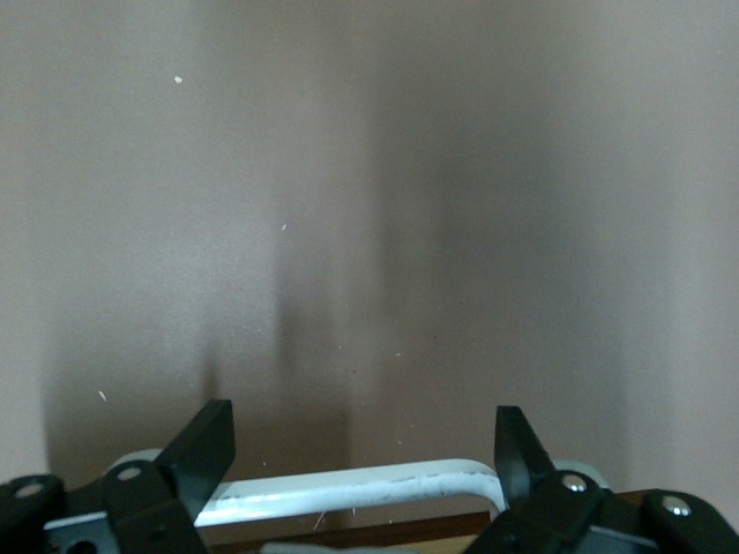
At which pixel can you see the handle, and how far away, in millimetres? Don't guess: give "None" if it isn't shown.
(348, 491), 130 millimeters

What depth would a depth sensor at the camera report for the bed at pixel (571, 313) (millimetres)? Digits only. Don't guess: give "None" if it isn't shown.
None

